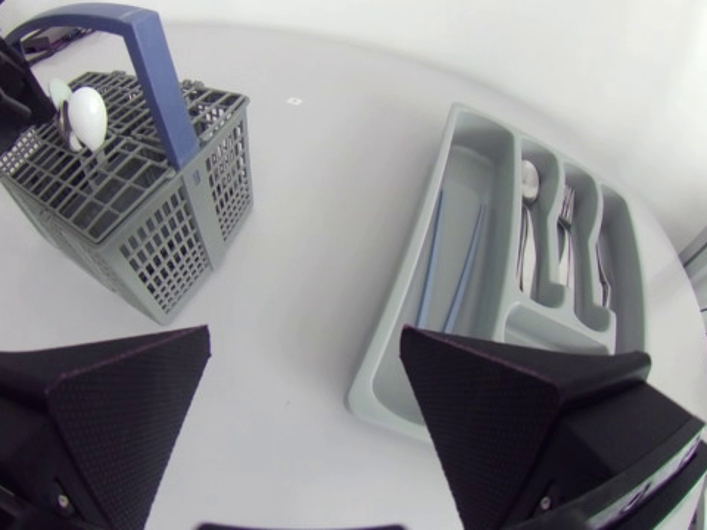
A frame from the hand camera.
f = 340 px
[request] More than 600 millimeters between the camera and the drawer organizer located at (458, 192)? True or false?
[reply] false
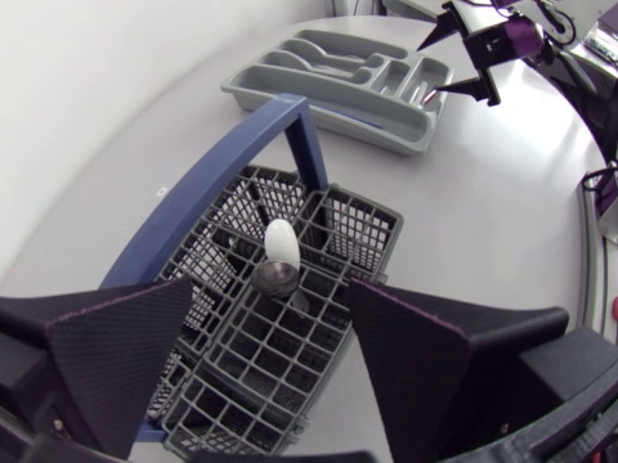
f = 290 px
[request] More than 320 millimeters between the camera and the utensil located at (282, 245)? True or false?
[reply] false
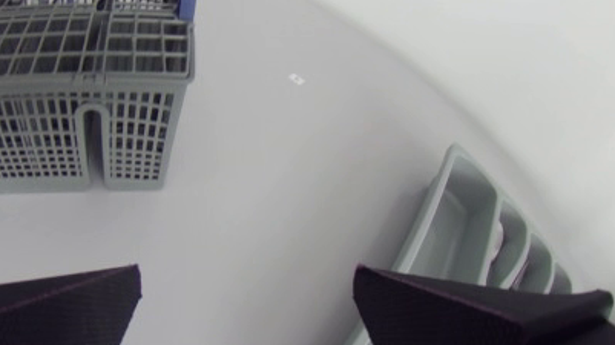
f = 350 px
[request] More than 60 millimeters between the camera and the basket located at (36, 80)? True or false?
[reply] true
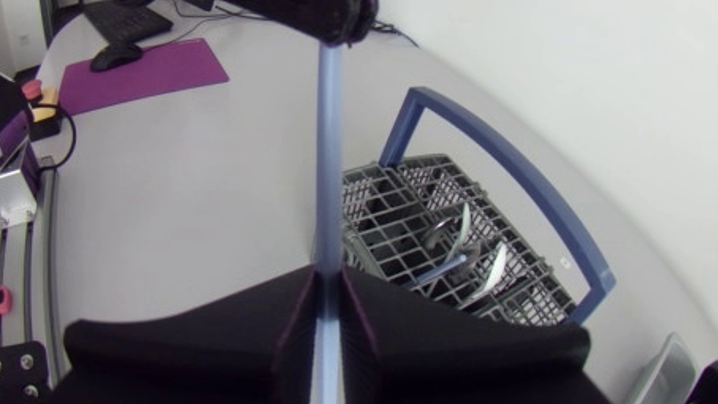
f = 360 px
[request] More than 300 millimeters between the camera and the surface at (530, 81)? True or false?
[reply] true
